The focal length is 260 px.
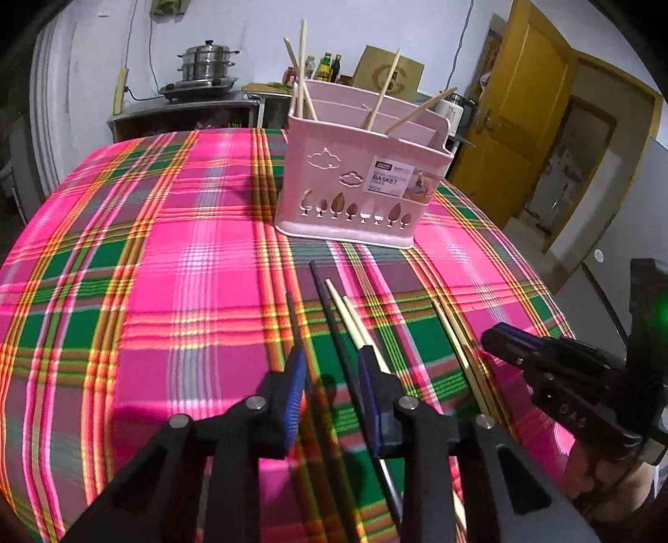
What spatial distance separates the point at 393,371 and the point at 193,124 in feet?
4.301

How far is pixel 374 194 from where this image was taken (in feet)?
0.703

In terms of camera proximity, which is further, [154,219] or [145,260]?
[154,219]

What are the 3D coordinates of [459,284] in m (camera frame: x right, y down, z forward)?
(0.133, -0.003, 0.242)

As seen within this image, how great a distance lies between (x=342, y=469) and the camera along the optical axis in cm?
11.6

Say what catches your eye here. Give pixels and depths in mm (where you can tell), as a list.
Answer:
- pink utensil basket [359, 184]: 206 mm
- yellow door [518, 125]: 1056 mm
- steel steamer pot [207, 63]

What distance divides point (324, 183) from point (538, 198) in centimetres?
386.3

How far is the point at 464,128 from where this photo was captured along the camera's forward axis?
1050mm

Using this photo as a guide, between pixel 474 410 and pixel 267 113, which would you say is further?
pixel 267 113

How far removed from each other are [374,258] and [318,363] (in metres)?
0.119

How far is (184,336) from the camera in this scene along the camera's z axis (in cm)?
14.7

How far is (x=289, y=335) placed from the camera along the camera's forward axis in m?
0.167

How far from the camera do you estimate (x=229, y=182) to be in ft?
0.932

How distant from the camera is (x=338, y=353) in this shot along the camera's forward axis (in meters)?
0.165

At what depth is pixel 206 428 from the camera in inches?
2.62

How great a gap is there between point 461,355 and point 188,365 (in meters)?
0.199

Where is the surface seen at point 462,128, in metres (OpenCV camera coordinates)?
(0.708, -0.849, 1.044)

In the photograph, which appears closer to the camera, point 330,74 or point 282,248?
point 282,248
